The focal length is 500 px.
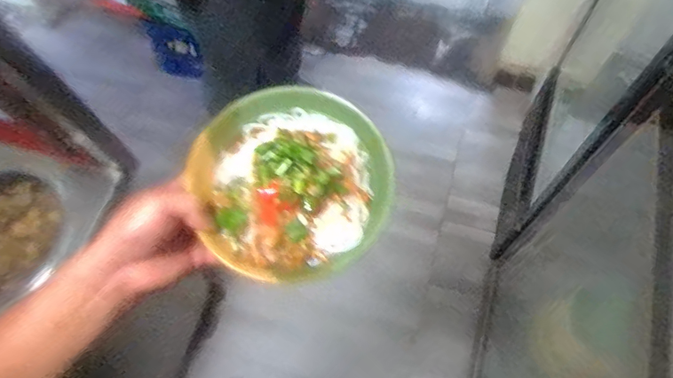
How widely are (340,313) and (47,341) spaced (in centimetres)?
121.7

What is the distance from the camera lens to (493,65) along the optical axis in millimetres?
1872

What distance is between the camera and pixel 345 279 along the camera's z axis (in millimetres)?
1597

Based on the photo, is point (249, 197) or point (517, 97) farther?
point (517, 97)

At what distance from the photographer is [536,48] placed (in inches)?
66.91

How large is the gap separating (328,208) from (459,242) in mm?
1292

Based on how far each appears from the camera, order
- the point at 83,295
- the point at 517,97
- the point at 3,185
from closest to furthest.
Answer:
the point at 83,295 < the point at 3,185 < the point at 517,97

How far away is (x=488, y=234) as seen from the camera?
1.649 metres

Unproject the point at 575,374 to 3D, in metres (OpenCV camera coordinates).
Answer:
(0.486, 0.378, 1.006)

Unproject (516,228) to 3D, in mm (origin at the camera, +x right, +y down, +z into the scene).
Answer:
(507, 111, 1395)

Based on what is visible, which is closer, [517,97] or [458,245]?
[458,245]

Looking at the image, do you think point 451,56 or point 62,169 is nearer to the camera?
point 62,169

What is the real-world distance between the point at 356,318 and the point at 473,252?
44.7 centimetres

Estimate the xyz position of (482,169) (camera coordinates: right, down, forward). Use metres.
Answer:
(0.554, -0.076, 1.878)

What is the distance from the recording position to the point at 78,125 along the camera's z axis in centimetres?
109.8

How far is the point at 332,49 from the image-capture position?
2.123 meters

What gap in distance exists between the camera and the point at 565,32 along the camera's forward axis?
161.3 cm

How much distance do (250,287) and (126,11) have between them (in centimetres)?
103.4

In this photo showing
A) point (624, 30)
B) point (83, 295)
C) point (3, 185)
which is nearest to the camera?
point (83, 295)

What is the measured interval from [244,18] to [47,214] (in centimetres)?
87.5

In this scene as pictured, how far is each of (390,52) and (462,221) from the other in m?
0.834

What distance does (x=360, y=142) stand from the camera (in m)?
0.479

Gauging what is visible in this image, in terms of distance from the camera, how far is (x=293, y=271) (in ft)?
1.429
